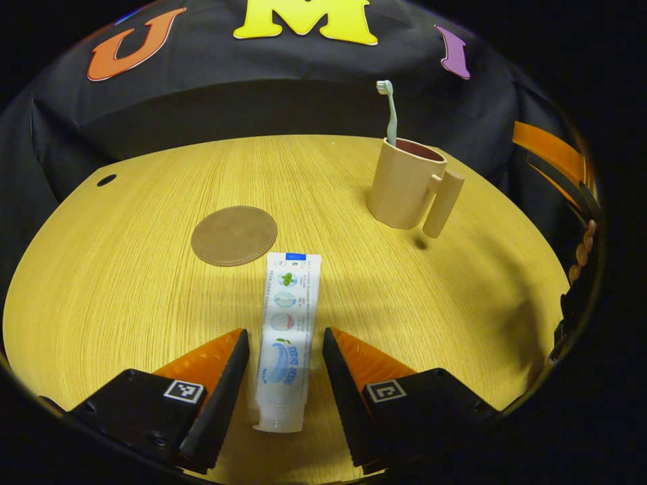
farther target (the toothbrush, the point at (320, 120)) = point at (320, 120)
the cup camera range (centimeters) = 21.0
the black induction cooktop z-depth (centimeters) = can't see any black induction cooktop
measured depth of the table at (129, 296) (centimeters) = 13.6
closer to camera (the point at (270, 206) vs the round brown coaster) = round brown coaster
